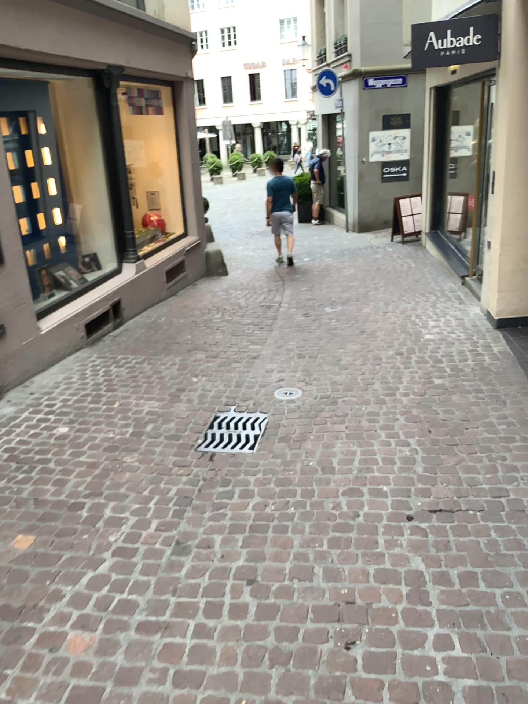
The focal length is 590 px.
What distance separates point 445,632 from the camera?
79.8 inches

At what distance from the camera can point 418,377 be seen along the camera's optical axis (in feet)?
14.4

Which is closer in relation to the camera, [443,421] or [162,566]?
[162,566]

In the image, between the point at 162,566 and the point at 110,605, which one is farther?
the point at 162,566

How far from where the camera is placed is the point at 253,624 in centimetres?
214

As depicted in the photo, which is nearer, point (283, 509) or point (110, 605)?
point (110, 605)

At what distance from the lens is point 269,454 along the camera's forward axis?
344 cm

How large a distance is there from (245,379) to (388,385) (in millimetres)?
1100

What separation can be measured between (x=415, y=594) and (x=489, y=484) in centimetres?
90

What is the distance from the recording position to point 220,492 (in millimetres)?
3047

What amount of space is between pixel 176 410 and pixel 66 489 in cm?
115

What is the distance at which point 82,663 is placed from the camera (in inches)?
79.6

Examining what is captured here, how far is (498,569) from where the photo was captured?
2.31 metres

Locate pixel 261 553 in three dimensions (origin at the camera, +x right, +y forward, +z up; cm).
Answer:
(-1, 253, -89)

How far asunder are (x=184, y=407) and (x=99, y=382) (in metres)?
0.85

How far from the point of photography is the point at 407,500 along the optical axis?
282 centimetres

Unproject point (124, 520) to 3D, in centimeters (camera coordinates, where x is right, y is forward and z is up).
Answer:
(-66, 282, -84)

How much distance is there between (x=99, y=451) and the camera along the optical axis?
3527mm

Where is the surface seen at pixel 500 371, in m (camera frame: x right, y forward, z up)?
(1.76, 4.37, -0.20)

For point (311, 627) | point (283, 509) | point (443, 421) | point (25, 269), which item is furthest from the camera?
point (25, 269)

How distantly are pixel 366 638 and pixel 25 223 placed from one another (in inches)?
155

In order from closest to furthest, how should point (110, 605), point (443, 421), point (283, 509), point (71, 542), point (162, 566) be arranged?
point (110, 605)
point (162, 566)
point (71, 542)
point (283, 509)
point (443, 421)

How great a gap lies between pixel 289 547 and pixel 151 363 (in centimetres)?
276
